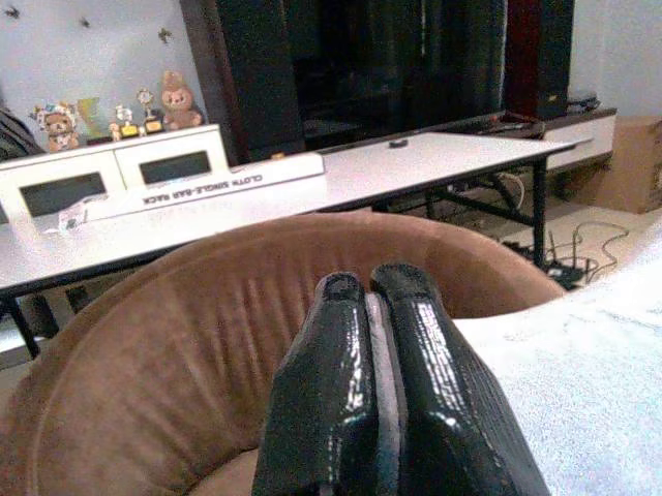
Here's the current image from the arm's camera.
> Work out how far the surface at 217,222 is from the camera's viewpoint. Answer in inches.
36.3
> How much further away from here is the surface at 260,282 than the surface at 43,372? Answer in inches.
5.6
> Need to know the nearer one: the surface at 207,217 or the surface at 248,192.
surface at 207,217
